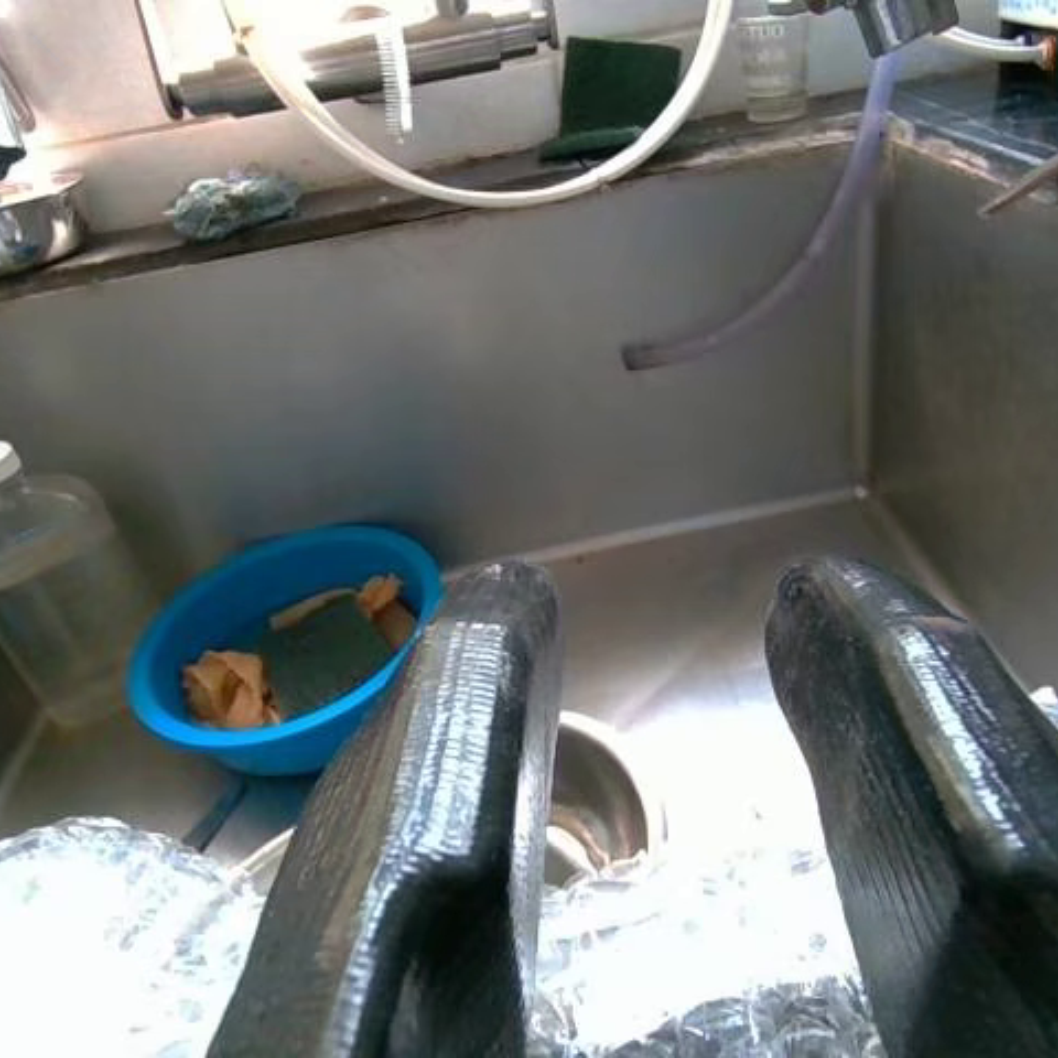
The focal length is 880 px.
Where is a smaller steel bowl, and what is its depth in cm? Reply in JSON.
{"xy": [3, 230], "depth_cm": 41.5}
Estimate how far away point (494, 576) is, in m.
0.087
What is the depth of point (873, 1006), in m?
0.077
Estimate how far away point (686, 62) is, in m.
0.456
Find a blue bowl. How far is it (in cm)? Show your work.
Pixel: (223, 611)
Endpoints: (190, 748), (380, 530)
Size in the image = sqrt((380 - 190)^2 + (748 - 530)^2) = 289 px
True size ≈ 15.4 cm
Distance = focal length * true size / size in the image = 880 * 15.4 / 289 = 46.9 cm
